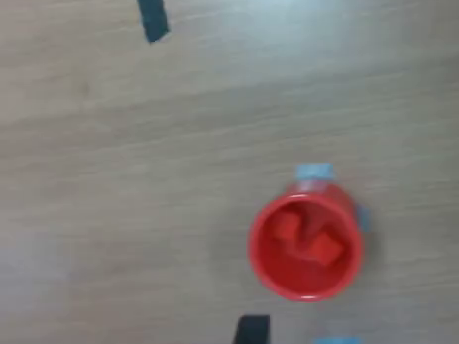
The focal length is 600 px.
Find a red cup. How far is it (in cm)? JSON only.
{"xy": [304, 237], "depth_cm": 57.2}
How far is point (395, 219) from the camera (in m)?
0.56
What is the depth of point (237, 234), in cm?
58.5
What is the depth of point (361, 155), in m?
0.56
